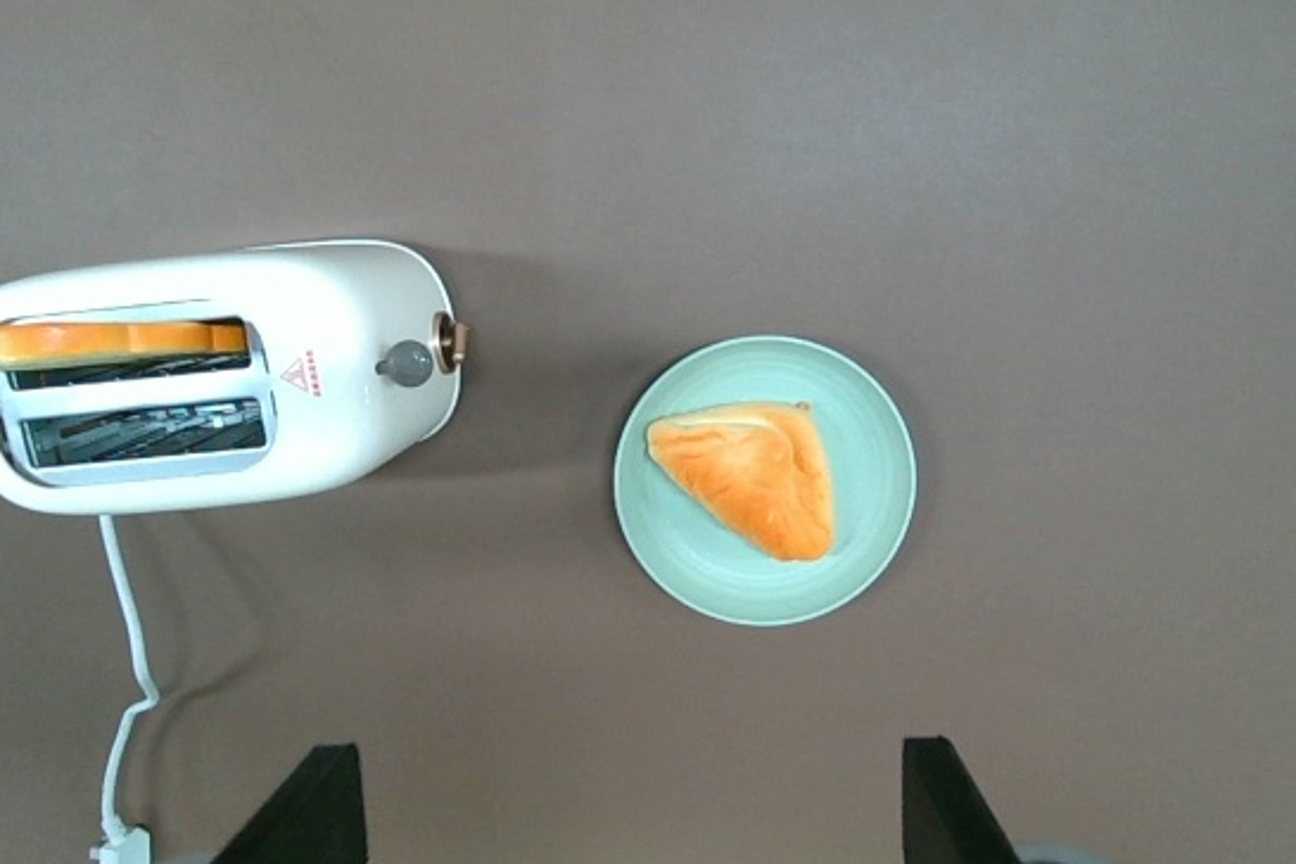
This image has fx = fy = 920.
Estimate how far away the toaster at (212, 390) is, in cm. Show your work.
Real size ~ 12.8 cm
Opposite edges: (196, 257), (226, 504)
Apparent size = sqrt((226 - 196)**2 + (504 - 257)**2) = 249 px
Distance from the camera = focal length * real size / apparent size = 920 * 12.8 / 249 = 47.3 cm
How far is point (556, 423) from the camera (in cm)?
62.8
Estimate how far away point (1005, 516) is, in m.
0.633
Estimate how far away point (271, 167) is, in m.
0.598
